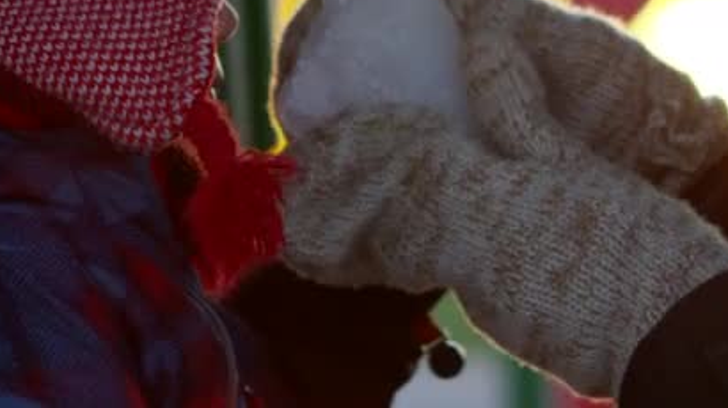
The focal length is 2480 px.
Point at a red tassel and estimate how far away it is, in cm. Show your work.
Location: (231, 201)
Endpoints: (215, 102), (231, 288)
Span in pixels = √((231 - 215)² + (288 - 102)²) = 187 px
Physical span ≈ 9.3 cm
Depth = focal length × physical span / span in pixels = 2480 × 9.3 / 187 = 123.3 cm
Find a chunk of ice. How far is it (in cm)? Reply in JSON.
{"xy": [379, 36], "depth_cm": 127.1}
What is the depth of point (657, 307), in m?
1.14
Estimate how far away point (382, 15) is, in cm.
128.2
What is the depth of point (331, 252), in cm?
120.8
